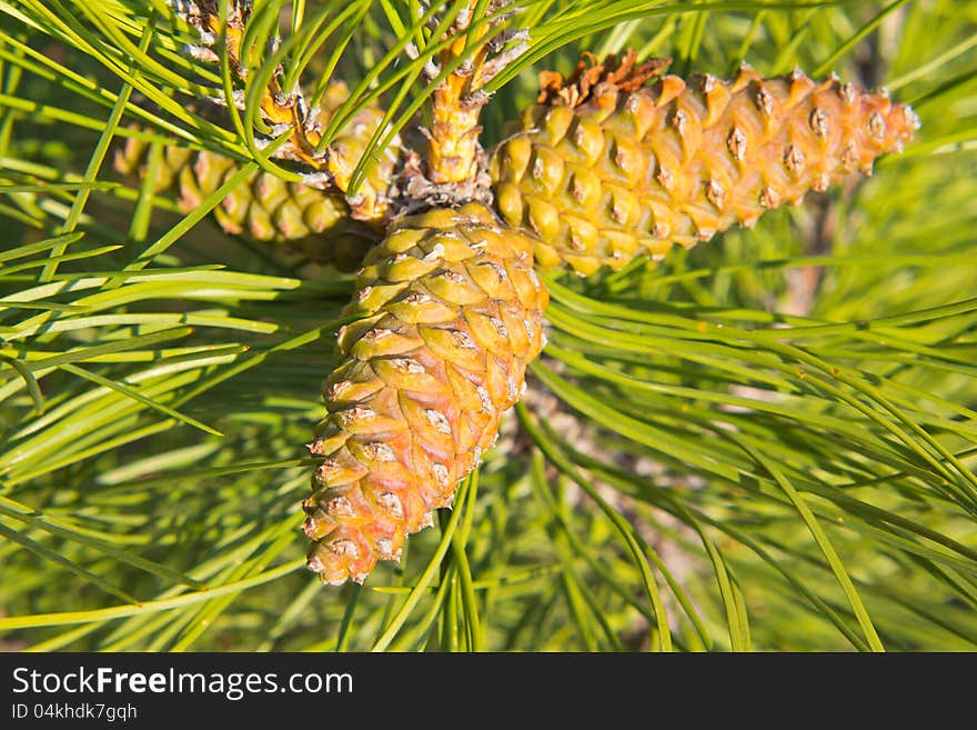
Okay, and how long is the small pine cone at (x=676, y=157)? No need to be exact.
Approximately 9 cm.
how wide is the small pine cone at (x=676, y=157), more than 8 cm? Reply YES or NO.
NO.
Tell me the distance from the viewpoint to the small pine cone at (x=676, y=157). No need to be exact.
Approximately 25 cm.
